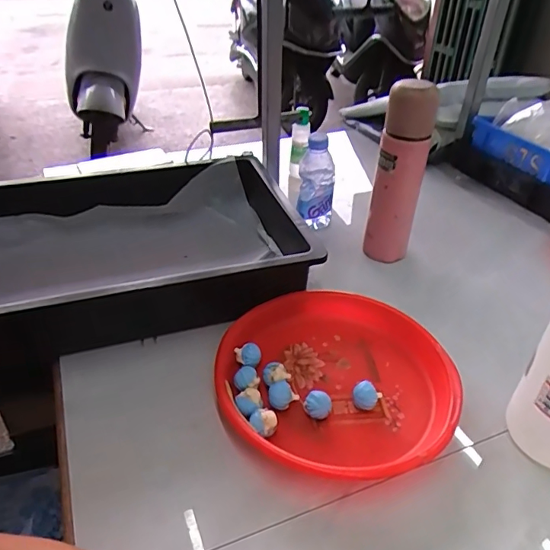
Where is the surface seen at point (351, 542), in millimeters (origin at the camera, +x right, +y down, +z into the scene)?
(65, 228, 410)

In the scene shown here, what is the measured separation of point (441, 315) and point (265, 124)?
0.407 metres

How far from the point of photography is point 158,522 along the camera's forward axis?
1.379 ft

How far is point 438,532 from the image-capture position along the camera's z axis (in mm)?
417

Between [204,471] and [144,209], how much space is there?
1.421ft

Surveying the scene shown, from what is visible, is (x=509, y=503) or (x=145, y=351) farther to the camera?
(x=145, y=351)

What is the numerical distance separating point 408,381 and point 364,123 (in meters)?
0.779

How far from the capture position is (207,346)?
0.564 m

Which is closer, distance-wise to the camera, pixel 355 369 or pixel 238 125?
pixel 355 369

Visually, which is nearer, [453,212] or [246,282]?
[246,282]

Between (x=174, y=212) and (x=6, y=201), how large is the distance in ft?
0.787

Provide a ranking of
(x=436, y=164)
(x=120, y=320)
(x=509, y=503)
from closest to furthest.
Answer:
(x=509, y=503) < (x=120, y=320) < (x=436, y=164)

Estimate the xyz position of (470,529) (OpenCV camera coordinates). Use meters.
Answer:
(0.170, 0.222, 0.418)

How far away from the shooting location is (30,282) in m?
0.721

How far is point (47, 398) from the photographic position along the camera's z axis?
1.056m

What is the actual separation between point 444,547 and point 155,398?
31.1 centimetres

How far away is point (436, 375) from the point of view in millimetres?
526

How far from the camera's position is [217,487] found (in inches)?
17.63

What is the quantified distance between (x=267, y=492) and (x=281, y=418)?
0.073 m

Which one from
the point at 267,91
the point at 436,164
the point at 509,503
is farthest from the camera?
the point at 436,164

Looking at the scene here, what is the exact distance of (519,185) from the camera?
0.862 m

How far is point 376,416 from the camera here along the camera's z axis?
50.8cm

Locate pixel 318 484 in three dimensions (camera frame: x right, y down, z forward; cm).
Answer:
(4.0, 19.4, 44.4)
